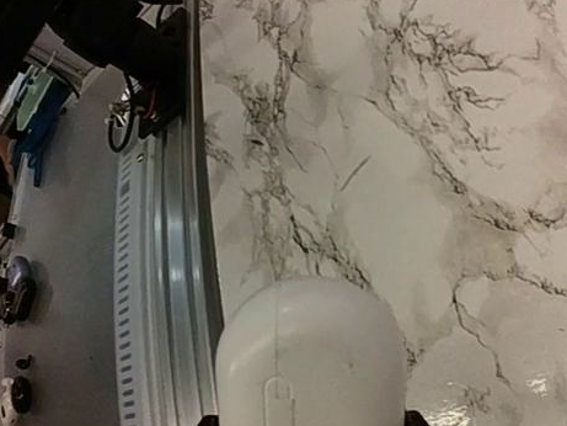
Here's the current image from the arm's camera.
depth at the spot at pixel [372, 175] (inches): 9.8
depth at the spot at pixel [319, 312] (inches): 3.0
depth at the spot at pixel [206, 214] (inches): 13.2
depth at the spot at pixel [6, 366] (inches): 21.3
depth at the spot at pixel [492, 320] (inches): 7.1
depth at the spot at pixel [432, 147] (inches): 9.1
